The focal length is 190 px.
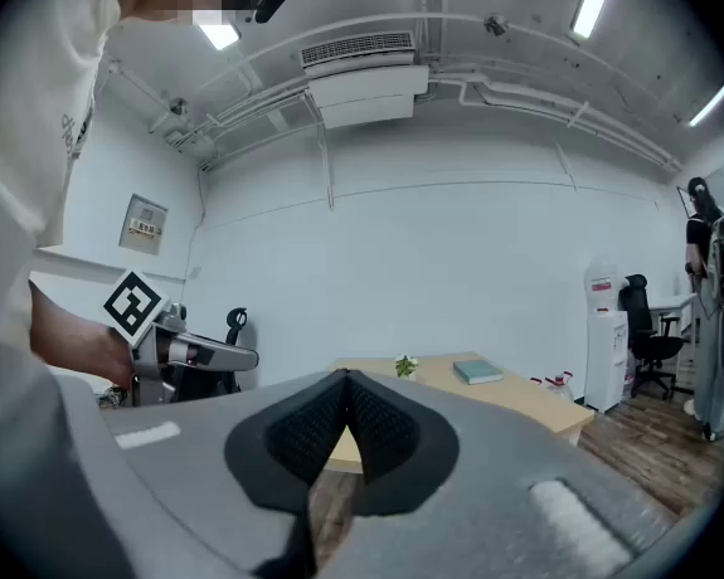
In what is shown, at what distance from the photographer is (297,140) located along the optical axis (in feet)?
5.677

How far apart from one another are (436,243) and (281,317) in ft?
4.563

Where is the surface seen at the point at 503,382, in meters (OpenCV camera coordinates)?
(0.602, 0.394, 0.677)

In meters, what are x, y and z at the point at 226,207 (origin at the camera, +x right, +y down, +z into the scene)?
(-1.560, -0.951, 1.773)

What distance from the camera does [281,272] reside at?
156.5 centimetres

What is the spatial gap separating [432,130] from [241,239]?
88.13 inches

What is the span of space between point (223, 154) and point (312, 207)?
157.6 centimetres

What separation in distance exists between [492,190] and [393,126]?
1162 millimetres

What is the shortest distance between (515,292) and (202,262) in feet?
10.036

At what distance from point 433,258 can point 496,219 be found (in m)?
0.660

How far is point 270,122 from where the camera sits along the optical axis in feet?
5.164

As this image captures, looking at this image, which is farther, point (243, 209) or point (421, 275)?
point (243, 209)

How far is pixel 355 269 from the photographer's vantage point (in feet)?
4.816

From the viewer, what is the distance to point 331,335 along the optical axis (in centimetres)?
144.0

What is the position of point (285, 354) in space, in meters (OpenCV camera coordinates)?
(-0.637, 0.550, 1.480)

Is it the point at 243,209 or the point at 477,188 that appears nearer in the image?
the point at 477,188

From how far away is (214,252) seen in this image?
1.722 meters

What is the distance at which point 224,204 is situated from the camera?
1.783m

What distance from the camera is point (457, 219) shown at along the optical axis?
1.394m

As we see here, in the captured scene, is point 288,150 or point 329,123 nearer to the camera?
point 329,123

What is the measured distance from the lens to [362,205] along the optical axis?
152.3 cm
